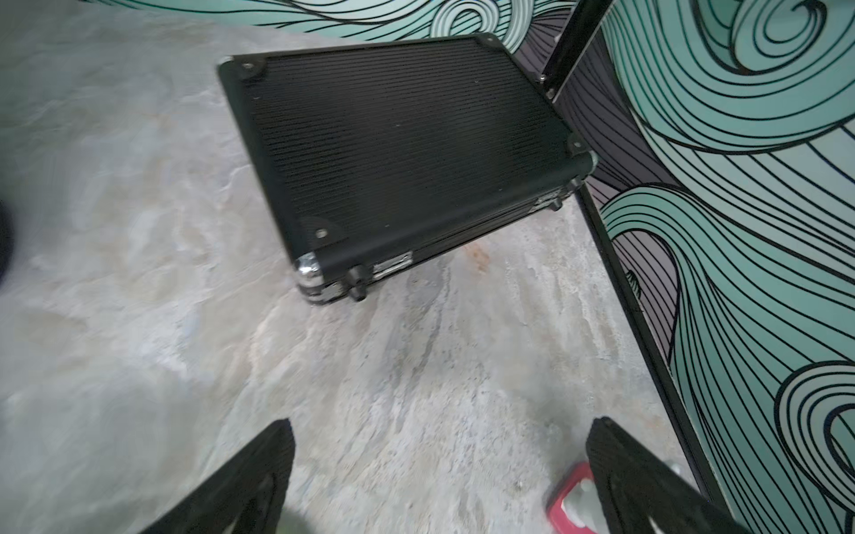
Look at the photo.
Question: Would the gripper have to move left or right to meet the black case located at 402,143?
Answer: left

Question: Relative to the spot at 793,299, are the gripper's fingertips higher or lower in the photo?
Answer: lower

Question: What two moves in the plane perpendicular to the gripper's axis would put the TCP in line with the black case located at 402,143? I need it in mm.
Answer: 30 mm left, then 60 mm up

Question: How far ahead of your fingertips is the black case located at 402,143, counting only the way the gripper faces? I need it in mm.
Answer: 207 mm

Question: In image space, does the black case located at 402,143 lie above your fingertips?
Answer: yes

